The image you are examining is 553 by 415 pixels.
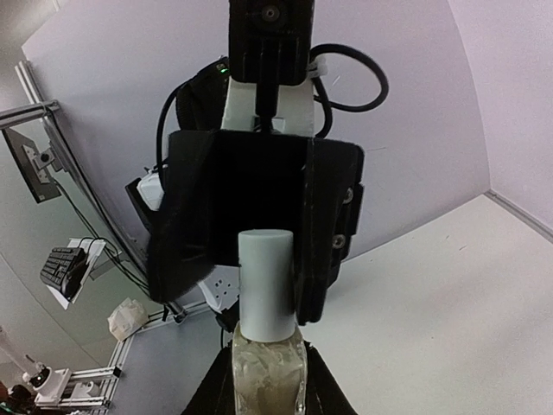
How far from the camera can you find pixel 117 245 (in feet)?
2.504

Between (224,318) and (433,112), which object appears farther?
(433,112)

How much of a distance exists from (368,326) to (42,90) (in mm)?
995

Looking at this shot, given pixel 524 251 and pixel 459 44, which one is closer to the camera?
pixel 524 251

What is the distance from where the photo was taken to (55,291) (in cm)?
65.0

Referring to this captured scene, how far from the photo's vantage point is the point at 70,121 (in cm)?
63.6

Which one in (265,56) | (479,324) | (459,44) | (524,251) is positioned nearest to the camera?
(265,56)

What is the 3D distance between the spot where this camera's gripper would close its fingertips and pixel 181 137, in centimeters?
9.6

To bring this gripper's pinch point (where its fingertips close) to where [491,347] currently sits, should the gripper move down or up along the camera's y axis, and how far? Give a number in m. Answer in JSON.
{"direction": "down", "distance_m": 0.198}

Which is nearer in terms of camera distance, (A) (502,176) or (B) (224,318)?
(B) (224,318)

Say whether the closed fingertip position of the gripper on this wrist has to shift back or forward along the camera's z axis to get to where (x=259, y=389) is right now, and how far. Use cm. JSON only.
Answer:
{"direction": "back", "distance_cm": 2.1}

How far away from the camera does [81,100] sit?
61.7 cm

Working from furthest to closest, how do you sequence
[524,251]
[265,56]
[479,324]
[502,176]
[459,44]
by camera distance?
[502,176] → [459,44] → [524,251] → [479,324] → [265,56]

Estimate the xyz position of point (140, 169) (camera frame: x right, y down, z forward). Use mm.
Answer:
(-328, -96, 700)

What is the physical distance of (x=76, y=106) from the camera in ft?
2.042

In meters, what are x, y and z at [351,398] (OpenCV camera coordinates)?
(0.147, 0.344, 0.451)

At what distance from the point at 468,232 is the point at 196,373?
782 millimetres

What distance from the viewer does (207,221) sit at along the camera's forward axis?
0.436 feet

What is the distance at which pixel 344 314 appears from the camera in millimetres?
640

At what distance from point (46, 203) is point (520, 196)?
5.835 ft

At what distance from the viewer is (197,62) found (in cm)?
60.6

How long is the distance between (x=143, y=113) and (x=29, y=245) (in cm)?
117.9

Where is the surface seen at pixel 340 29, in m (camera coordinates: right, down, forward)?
(0.160, -0.402, 0.579)

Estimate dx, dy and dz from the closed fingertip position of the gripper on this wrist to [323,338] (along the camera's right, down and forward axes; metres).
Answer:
(0.115, 0.235, 0.511)

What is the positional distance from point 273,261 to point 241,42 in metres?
0.096

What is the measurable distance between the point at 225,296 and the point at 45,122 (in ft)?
2.090

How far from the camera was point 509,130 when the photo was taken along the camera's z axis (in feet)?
1.857
